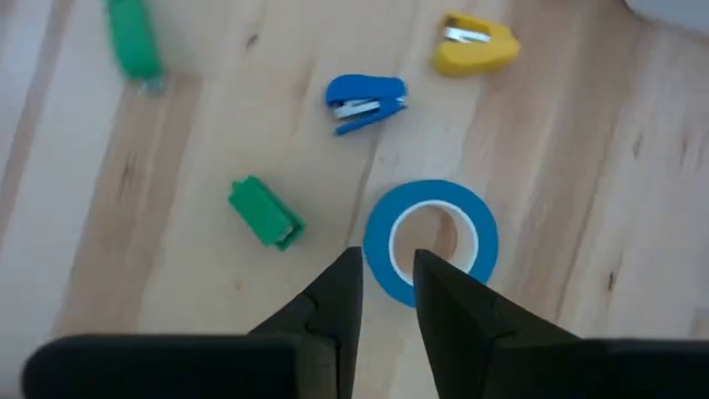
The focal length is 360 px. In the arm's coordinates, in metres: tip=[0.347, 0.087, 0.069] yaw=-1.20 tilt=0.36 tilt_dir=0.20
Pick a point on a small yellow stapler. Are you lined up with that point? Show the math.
Small yellow stapler: pixel (478, 40)
Where the gripper would land: (370, 242)
Offset right in the image ≈ 0.054 m
Offset up in the image ≈ 0.099 m
Image right, in the arm's axes = (cos(yaw), sin(yaw)) = (cos(-1.20), sin(-1.20)) = (0.362, -0.932)
Image up, in the arm's axes = (-sin(yaw), cos(yaw)) = (0.932, 0.362)
Move = offset right · image right + offset up · image up = 0.054 · (0.362, -0.932) + 0.099 · (0.932, 0.362) = (0.112, -0.014) m
Goal = tip + move = (0.347, 0.087) + (0.112, -0.014) = (0.459, 0.073) m
Length of the move = √(0.112² + (-0.014)²) = 0.113 m
Lined up (within 0.02 m)? 0.113 ≥ 0.02, so no
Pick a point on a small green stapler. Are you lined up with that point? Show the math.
Small green stapler: pixel (266, 213)
Where the gripper would land: (370, 242)
Offset right in the image ≈ -0.047 m
Offset up in the image ≈ 0.013 m
Image right, in the arm's axes = (cos(yaw), sin(yaw)) = (cos(-1.20), sin(-1.20)) = (0.362, -0.932)
Image up, in the arm's axes = (-sin(yaw), cos(yaw)) = (0.932, 0.362)
Move = offset right · image right + offset up · image up = -0.047 · (0.362, -0.932) + 0.013 · (0.932, 0.362) = (-0.005, 0.049) m
Goal = tip + move = (0.347, 0.087) + (-0.005, 0.049) = (0.342, 0.136) m
Length of the move = √((-0.005)² + 0.049²) = 0.049 m
Lined up (within 0.02 m)? 0.049 ≥ 0.02, so no
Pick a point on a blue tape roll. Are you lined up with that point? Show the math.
Blue tape roll: pixel (431, 241)
Where the gripper would land: (370, 242)
Offset right in the image ≈ 0.036 m
Offset up in the image ≈ -0.002 m
Image right, in the arm's axes = (cos(yaw), sin(yaw)) = (cos(-1.20), sin(-1.20)) = (0.362, -0.932)
Image up, in the arm's axes = (-sin(yaw), cos(yaw)) = (0.932, 0.362)
Move = offset right · image right + offset up · image up = 0.036 · (0.362, -0.932) + (-0.002) · (0.932, 0.362) = (0.011, -0.034) m
Goal = tip + move = (0.347, 0.087) + (0.011, -0.034) = (0.358, 0.053) m
Length of the move = √(0.011² + (-0.034)²) = 0.036 m
Lined up (within 0.02 m)? 0.036 ≥ 0.02, so no
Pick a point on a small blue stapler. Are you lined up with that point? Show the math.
Small blue stapler: pixel (368, 100)
Where the gripper would land: (370, 242)
Offset right in the image ≈ 0.000 m
Offset up in the image ≈ 0.068 m
Image right, in the arm's axes = (cos(yaw), sin(yaw)) = (cos(-1.20), sin(-1.20)) = (0.362, -0.932)
Image up, in the arm's axes = (-sin(yaw), cos(yaw)) = (0.932, 0.362)
Move = offset right · image right + offset up · image up = 0.000 · (0.362, -0.932) + 0.068 · (0.932, 0.362) = (0.063, 0.025) m
Goal = tip + move = (0.347, 0.087) + (0.063, 0.025) = (0.410, 0.112) m
Length of the move = √(0.063² + 0.025²) = 0.068 m
Lined up (within 0.02 m)? 0.068 ≥ 0.02, so no
